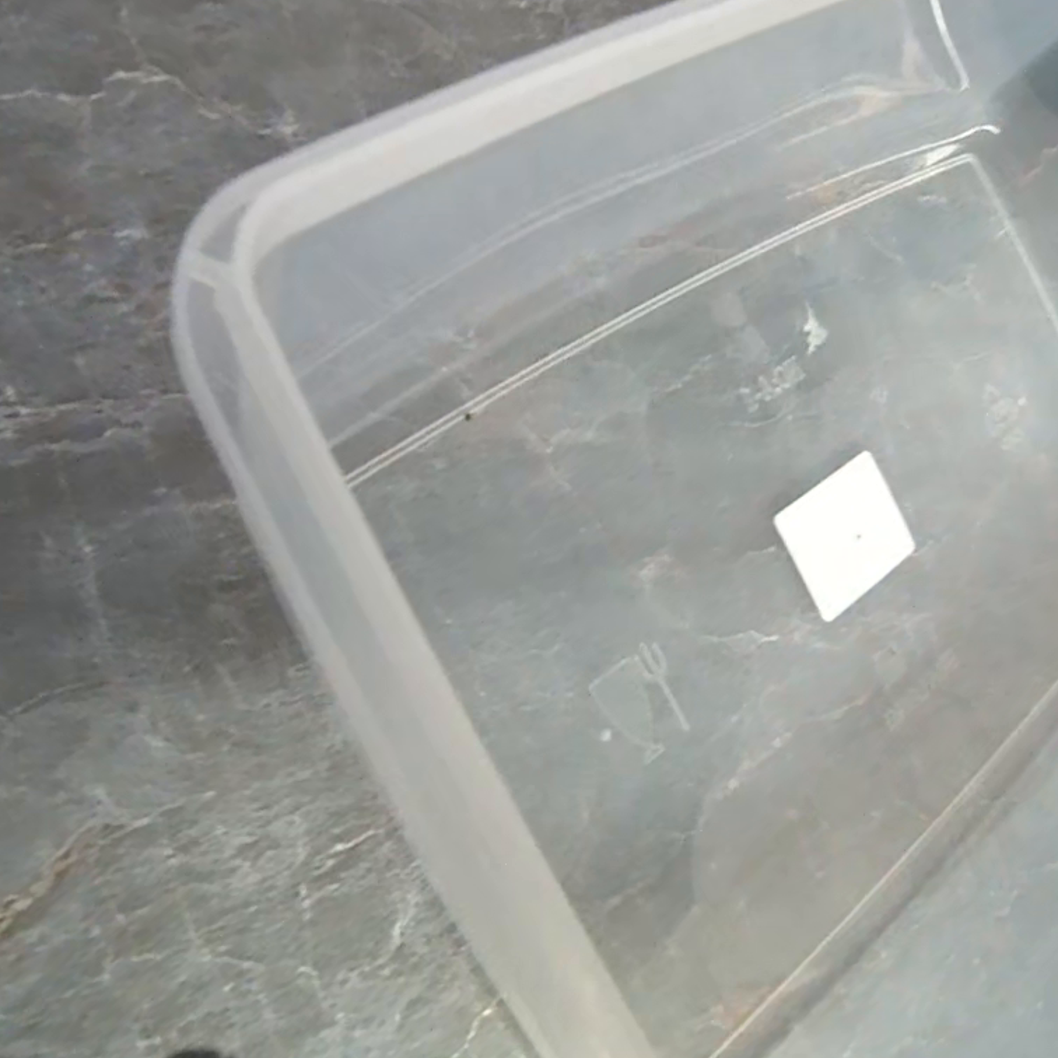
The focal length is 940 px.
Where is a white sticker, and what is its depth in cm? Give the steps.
Position in the image: (843, 528)
Edge pixels: (820, 485), (873, 586)
Size in the image = √((873 - 820)² + (586 - 485)²) = 114 px
Real size ≈ 3.0 cm
Depth = focal length × real size / size in the image = 940 × 3.0 / 114 = 24.7 cm
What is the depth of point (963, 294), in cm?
29.9
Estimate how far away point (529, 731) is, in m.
0.207
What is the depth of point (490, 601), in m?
0.206
